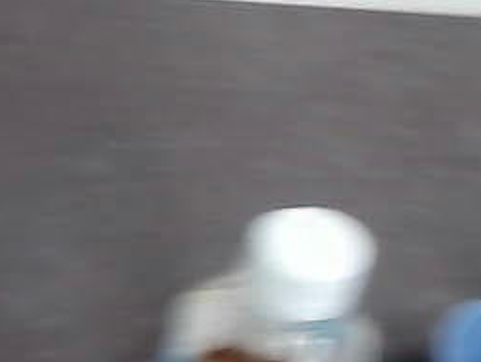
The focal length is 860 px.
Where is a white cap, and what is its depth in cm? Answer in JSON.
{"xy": [309, 254], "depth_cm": 23.6}
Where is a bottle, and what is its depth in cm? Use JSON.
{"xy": [271, 325], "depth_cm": 24.4}
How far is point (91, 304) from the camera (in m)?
0.48
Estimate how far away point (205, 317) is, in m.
0.26
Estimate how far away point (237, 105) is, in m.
0.66
